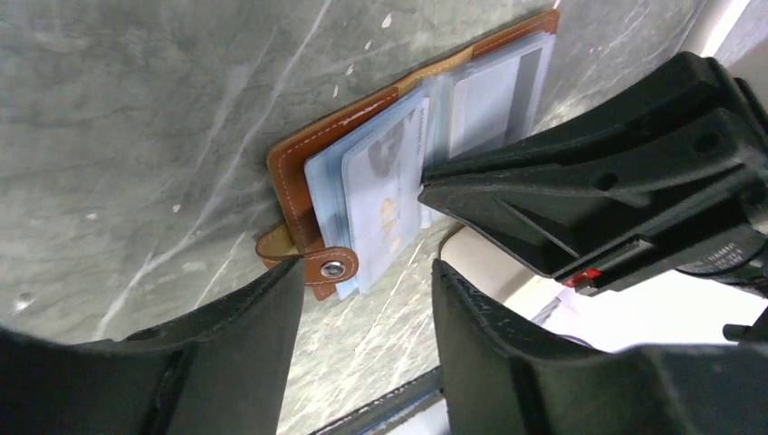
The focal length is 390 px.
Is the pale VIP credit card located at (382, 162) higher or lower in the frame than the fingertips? higher
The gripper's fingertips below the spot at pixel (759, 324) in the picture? no
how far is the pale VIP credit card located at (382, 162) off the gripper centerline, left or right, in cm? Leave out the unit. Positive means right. +0.6
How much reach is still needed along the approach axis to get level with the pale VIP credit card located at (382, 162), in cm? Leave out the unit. 3.7
